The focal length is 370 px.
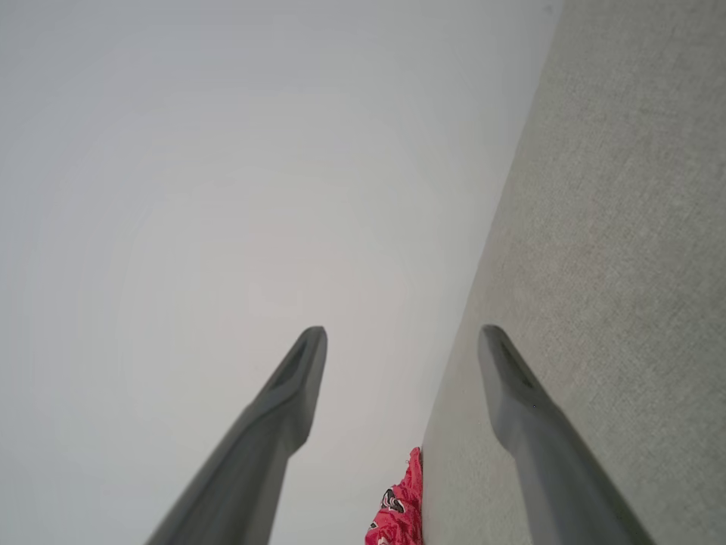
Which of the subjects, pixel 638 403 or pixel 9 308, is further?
pixel 9 308

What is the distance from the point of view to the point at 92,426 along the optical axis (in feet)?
2.394

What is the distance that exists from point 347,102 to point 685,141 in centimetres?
42.0

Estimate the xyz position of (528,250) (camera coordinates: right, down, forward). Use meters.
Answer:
(0.130, -0.017, 0.286)

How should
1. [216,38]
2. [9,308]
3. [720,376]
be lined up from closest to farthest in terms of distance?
[720,376]
[216,38]
[9,308]

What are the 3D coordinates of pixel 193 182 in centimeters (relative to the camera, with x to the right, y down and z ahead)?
(-23.2, -12.4, 53.2)

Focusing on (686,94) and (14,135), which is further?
(14,135)

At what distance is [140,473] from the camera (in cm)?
79.7

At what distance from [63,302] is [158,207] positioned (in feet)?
0.769

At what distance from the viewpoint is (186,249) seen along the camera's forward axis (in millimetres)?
577

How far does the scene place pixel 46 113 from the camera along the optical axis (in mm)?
478

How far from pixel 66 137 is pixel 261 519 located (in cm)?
59.8

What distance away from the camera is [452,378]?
466 mm

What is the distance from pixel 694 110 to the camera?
149 millimetres

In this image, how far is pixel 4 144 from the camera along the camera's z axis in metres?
0.493

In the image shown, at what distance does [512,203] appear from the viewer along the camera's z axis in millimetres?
341

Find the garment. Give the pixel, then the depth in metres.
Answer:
(398, 507), 0.540 metres

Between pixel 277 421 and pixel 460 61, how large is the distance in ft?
1.703
